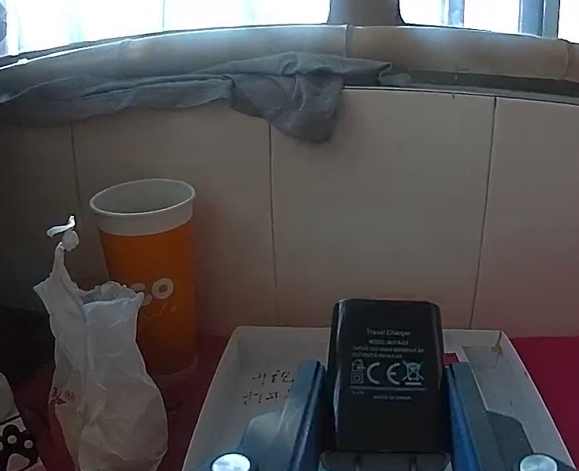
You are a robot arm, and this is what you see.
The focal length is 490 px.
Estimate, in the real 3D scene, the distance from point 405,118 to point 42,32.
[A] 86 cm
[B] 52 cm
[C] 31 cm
B
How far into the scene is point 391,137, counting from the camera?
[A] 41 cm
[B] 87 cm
A
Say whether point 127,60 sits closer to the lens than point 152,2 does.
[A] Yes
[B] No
A
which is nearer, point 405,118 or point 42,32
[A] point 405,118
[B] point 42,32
A
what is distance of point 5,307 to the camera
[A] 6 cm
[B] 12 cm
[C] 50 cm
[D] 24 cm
C
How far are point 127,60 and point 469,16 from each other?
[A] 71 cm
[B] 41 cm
B
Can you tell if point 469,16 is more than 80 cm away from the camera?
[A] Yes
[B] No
B
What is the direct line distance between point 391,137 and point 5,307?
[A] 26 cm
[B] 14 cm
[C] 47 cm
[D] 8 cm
C
